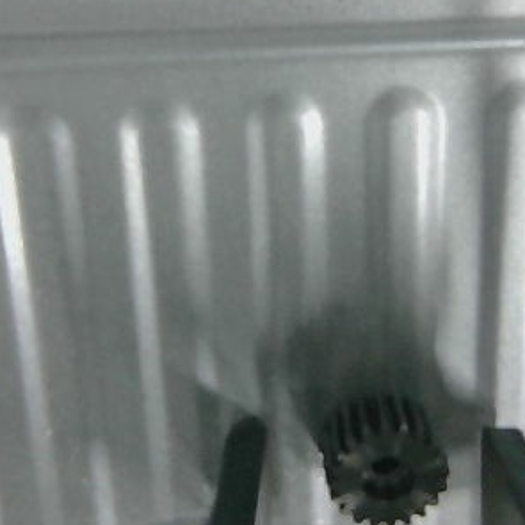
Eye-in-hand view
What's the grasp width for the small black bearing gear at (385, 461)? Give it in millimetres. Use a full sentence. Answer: The breadth of the small black bearing gear at (385, 461) is about 21 millimetres.
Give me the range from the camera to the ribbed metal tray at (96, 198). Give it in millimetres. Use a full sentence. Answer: In this image, the depth of the ribbed metal tray at (96, 198) is roughly 138 millimetres.
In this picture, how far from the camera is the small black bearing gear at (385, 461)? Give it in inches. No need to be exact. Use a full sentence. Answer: The camera sees the small black bearing gear at (385, 461) at a depth of 6 inches.
